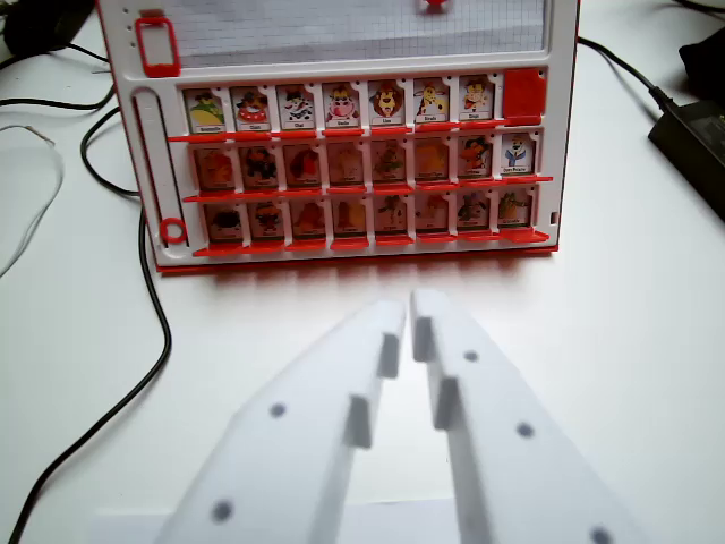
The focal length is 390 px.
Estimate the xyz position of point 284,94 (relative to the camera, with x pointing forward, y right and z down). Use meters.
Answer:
(0.270, -0.056, -0.114)

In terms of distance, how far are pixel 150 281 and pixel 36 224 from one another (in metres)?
0.131

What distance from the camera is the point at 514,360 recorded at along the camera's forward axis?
265 millimetres

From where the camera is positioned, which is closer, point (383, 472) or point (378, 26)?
point (383, 472)

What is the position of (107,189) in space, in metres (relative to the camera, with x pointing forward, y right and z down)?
(0.355, -0.234, -0.064)

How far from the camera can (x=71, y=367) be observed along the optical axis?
10.56 inches

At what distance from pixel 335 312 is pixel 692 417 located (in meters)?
0.237

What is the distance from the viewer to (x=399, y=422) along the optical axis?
0.817ft

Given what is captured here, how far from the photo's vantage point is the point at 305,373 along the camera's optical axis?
2.90 inches

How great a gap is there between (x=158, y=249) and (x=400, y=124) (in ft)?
0.664

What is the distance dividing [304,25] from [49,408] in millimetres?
301

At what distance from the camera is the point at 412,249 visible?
11.89 inches

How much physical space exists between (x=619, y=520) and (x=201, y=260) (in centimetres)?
29.9

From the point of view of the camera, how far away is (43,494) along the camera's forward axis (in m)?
0.226

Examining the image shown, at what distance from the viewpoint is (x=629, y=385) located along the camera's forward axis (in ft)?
0.835

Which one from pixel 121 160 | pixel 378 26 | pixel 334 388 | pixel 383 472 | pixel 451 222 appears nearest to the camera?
pixel 334 388

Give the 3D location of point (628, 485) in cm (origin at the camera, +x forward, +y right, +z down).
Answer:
(22.4, 15.0, 13.0)

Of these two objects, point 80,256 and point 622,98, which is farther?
point 622,98

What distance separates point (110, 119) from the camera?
16.07 inches

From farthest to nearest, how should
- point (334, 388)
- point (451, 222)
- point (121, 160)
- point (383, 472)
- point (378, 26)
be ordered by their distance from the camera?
point (121, 160) > point (451, 222) > point (378, 26) > point (383, 472) > point (334, 388)

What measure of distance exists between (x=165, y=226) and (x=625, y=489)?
0.342 meters

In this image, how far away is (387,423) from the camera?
249 mm

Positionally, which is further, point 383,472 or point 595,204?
point 595,204
